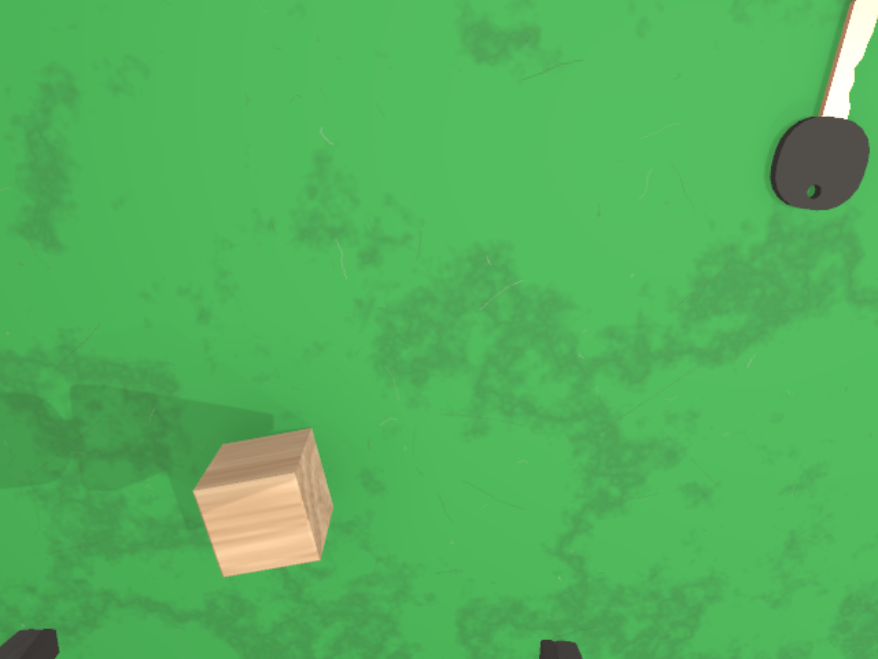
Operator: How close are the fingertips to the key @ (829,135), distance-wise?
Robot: I estimate 18.5 centimeters.
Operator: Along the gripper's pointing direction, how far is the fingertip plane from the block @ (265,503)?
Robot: 7.6 centimeters along the approach axis.
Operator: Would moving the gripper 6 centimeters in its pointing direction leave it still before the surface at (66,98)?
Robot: Yes.
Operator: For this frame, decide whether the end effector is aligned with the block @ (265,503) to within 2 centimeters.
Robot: No.
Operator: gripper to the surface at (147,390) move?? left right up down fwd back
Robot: Shift 6.8 centimeters to the left, 0.3 centimeters up and 10.5 centimeters forward.
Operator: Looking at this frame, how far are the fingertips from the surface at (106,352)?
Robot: Estimated at 13.2 centimeters.
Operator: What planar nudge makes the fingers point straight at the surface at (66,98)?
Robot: The move is 7.9 centimeters to the left and 9.0 centimeters up.
